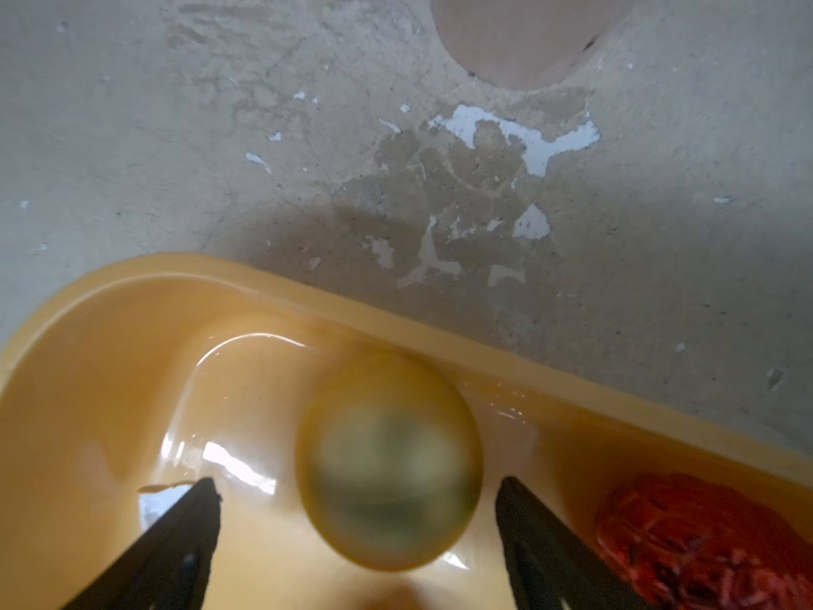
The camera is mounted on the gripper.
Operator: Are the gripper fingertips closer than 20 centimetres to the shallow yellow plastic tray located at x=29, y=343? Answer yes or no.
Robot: Yes.
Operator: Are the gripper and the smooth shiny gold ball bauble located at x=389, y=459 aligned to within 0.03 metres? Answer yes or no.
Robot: Yes.
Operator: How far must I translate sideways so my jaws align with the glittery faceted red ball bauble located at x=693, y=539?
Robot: 3.6 inches to the right.
